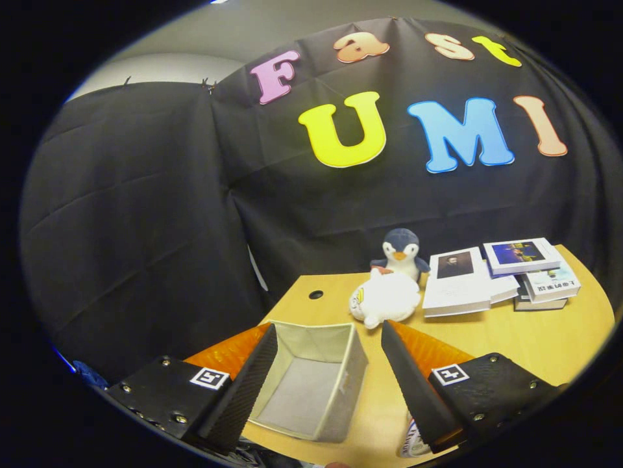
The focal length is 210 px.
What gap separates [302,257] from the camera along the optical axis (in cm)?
101.3

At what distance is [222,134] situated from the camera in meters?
0.933

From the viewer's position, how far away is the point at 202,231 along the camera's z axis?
2.950 ft

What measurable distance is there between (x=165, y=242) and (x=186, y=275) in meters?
0.196

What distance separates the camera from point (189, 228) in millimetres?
846

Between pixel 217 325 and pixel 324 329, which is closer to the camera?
pixel 324 329

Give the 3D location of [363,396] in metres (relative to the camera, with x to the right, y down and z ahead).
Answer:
(0.096, 0.374, 0.296)

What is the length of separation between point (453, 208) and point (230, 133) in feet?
3.542

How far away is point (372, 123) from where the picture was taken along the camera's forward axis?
2.162 feet

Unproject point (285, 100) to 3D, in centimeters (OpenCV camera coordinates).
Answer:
(-12.7, -67.5, 76.2)

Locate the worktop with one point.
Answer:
(530,338)

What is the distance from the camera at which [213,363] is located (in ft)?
0.271

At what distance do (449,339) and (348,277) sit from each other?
0.499 meters

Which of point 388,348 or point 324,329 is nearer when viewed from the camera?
point 388,348

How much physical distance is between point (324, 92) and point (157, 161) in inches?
29.81

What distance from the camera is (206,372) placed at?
6.7 centimetres

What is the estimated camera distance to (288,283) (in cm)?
111.3

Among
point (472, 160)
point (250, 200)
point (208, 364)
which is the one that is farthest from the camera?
point (250, 200)
